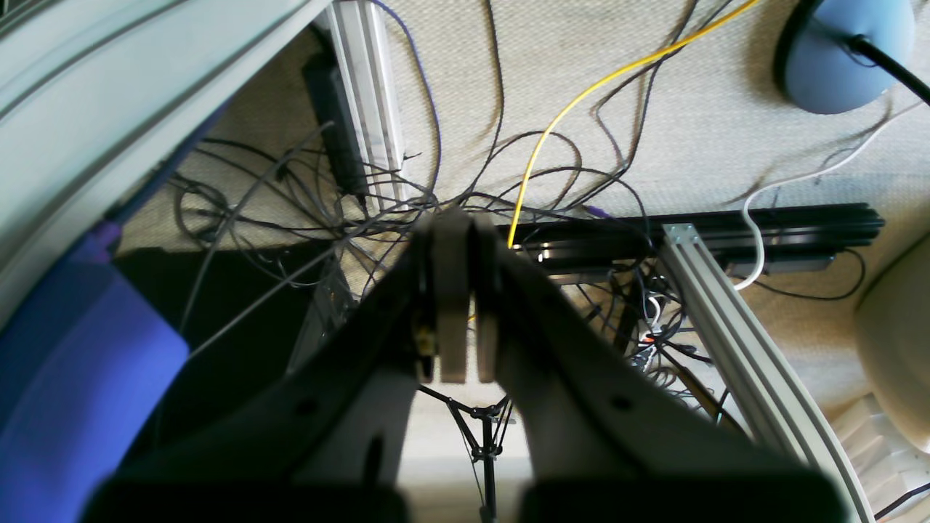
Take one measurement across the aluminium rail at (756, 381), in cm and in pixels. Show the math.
Actual size ≈ 8.9 cm
Opposite edges: (733, 397), (787, 362)
Size in the image = √((787 − 733)² + (397 − 362)²) = 64 px
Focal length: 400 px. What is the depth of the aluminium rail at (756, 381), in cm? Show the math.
Depth = focal length × actual size / size in the image = 400 × 8.9 / 64 = 55.6 cm
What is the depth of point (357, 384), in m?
0.06
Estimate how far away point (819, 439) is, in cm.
47.0
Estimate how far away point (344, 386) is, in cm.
6.3
